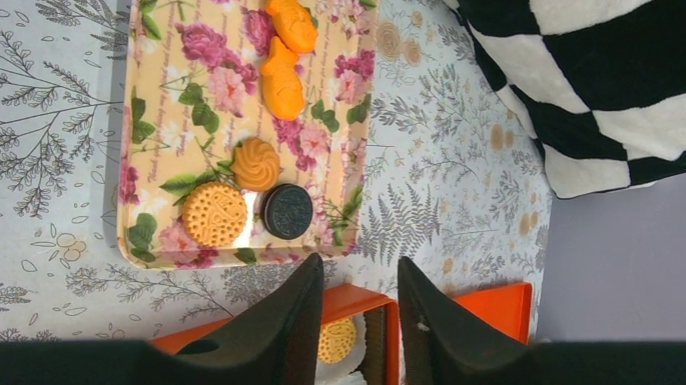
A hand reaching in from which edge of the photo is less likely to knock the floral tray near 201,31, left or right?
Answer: right
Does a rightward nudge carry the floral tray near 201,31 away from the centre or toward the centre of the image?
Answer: toward the centre
